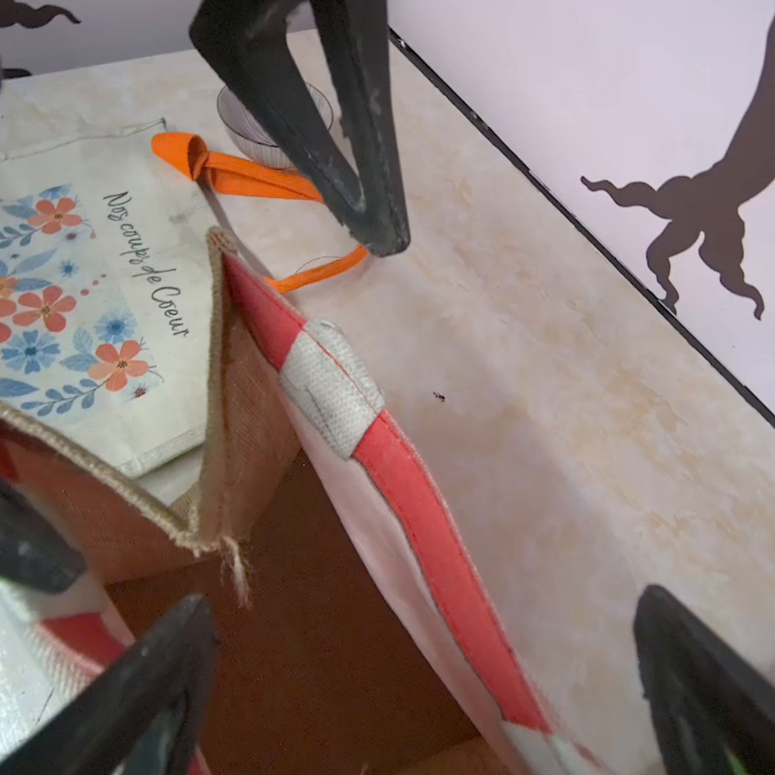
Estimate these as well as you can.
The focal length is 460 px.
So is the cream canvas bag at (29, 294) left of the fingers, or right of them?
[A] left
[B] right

[A]

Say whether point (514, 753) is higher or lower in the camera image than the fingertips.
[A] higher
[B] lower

[B]

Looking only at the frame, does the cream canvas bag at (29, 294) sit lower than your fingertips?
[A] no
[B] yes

[A]

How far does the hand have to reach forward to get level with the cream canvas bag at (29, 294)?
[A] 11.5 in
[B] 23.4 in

[A]

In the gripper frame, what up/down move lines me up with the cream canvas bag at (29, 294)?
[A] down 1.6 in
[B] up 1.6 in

[A]

